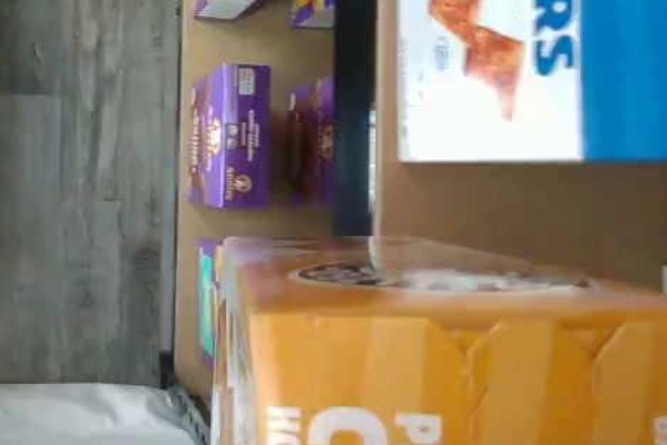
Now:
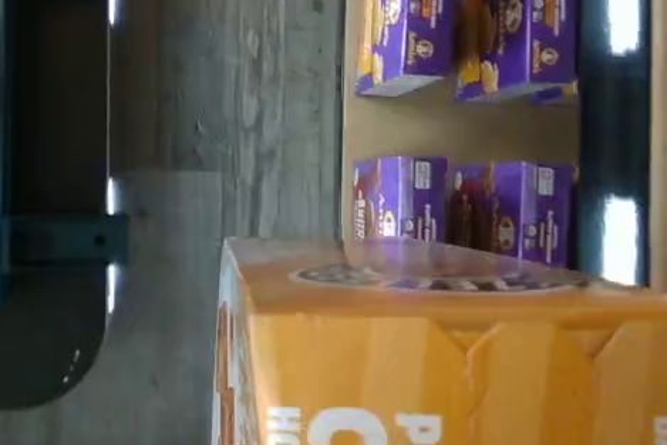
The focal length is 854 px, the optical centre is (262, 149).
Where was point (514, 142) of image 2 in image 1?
hidden
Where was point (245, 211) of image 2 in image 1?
[85, 136]
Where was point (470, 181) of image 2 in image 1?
[301, 100]
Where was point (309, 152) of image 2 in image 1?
[150, 78]
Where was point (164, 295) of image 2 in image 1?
[0, 219]
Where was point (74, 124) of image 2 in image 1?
out of view
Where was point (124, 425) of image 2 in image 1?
out of view
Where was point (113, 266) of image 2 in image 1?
out of view
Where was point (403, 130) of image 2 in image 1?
[240, 53]
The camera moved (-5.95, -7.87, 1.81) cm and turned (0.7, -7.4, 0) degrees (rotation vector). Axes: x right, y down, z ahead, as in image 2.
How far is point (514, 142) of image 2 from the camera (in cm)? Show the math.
Match in image 1: hidden, so can't triangulate
Depth by eye ≈ 101.1 cm
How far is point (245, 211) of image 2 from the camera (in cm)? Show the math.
Match in image 1: (85, 136)
Lens distortion: small
Corrected for the turn = (85, 136) rotated by (-0.7, 7.4, 0) degrees = (198, 147)
Disparity in y = 147 - 211 = -64 px
Pixels from centre = 147 - 149 = -2 px
Depth = (focal length * move down - pixels from centre * move ahead) / disparity = (854 * (-7.87) - (-2) * 1.81) / (-64) = (-6720.98 - (-3.62)) / (-64) = -6717.36 / (-64) = 105.0 cm
